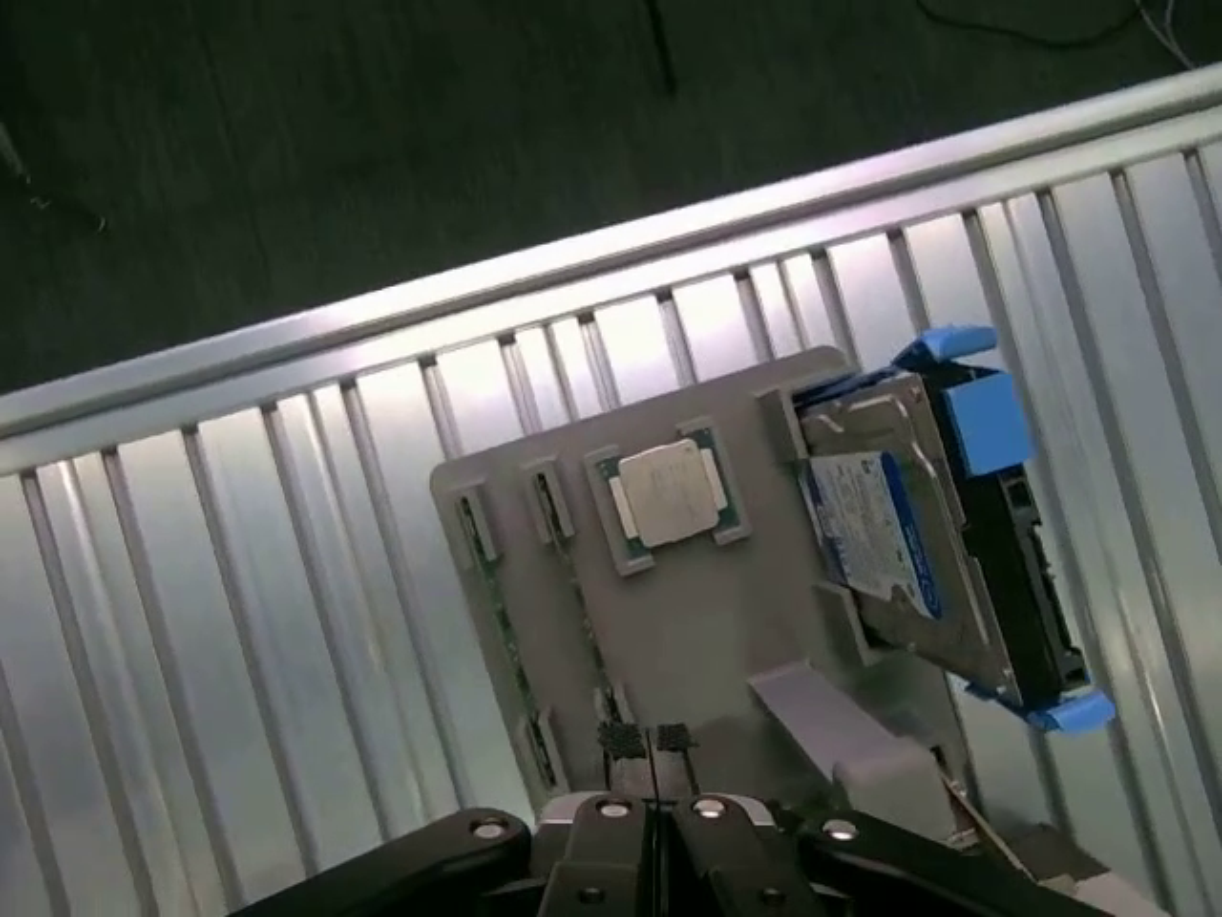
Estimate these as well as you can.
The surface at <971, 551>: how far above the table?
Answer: About 0.156 m
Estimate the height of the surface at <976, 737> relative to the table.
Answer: About 0.000 m
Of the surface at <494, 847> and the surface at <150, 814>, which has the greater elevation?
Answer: The surface at <494, 847>
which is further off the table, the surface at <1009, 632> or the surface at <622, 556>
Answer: The surface at <1009, 632>
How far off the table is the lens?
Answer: About 0.367 m
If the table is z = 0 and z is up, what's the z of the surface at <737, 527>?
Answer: About 0.020 m
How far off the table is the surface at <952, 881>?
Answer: About 0.278 m
